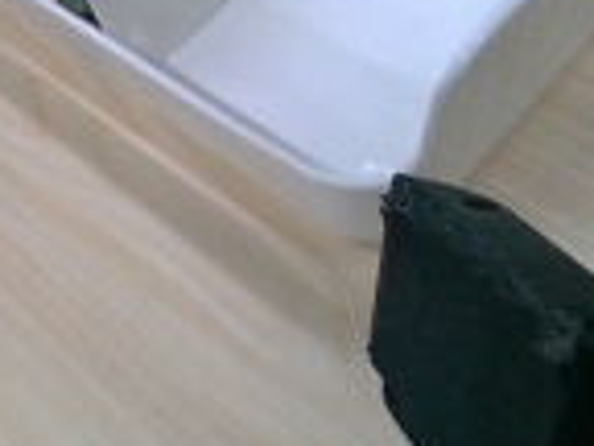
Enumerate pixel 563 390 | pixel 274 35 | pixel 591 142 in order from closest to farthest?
pixel 563 390 → pixel 591 142 → pixel 274 35

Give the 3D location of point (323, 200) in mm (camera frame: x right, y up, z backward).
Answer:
(6, 6, -245)

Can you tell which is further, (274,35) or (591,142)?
(274,35)

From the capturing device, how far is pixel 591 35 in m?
0.290

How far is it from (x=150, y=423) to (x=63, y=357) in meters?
0.035

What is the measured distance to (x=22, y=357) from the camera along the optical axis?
27.1 cm

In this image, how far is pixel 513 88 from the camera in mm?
247

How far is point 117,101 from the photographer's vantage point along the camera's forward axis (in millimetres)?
310

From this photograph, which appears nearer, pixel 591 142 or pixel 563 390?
pixel 563 390

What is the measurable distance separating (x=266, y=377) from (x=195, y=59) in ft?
0.376

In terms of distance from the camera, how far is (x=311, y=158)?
29.0 cm

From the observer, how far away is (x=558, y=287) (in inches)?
3.25

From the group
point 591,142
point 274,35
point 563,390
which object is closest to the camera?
point 563,390

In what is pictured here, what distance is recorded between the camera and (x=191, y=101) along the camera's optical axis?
24.4 centimetres

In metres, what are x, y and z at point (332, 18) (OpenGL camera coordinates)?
(0.011, 0.069, -0.312)

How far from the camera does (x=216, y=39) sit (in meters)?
0.314

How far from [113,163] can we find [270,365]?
0.287ft

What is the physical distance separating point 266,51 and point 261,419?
0.124 meters

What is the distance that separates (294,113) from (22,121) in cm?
9.7

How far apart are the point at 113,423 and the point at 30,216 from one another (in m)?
0.078

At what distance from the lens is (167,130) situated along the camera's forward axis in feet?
0.990

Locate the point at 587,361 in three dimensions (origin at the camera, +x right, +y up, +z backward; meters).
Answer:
(0.021, -0.010, -0.076)

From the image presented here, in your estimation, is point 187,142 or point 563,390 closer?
point 563,390
